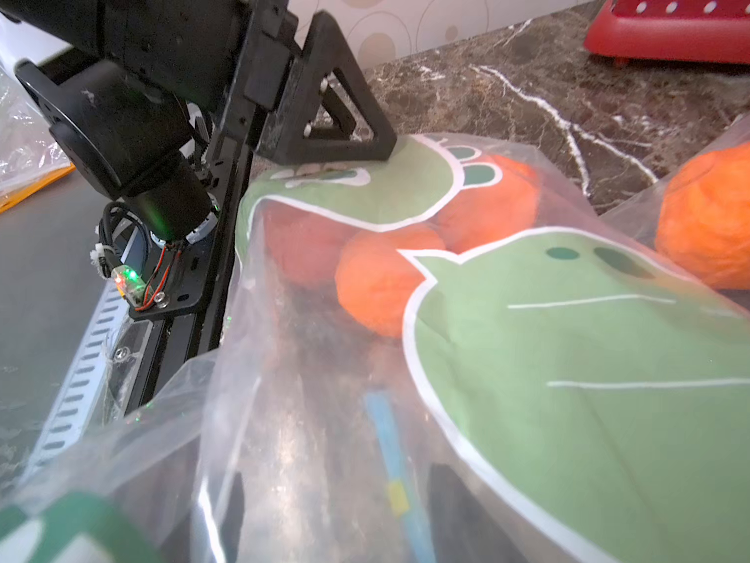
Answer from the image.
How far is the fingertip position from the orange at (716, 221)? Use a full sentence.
Measured from the fingertips, the orange at (716, 221) is 21.3 cm away.
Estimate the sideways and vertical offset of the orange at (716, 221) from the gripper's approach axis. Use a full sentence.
In the gripper's own frame, pointing the fingers straight at the orange at (716, 221) calls for a shift of 18.4 cm to the right and 4.6 cm up.
